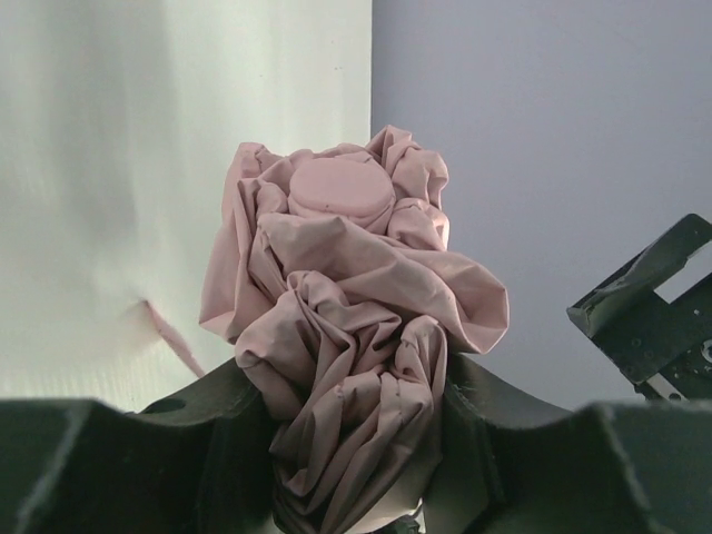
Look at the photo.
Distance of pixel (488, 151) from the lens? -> ~74.2cm.
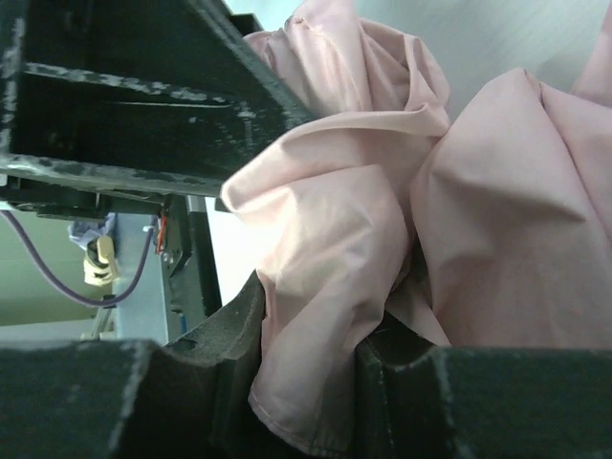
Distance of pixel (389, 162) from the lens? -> ~11.3cm.
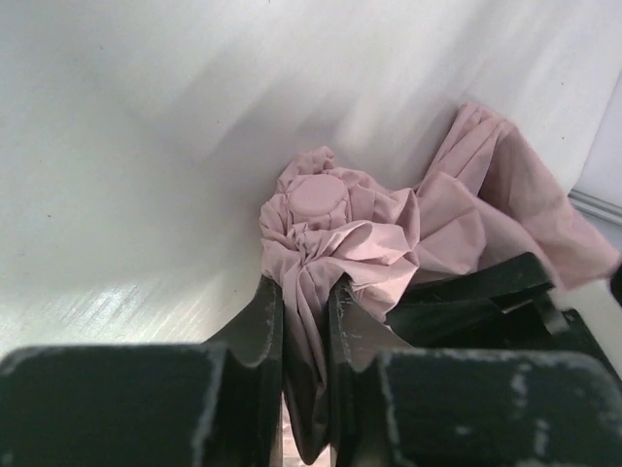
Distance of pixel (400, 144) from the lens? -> ~19.0cm.
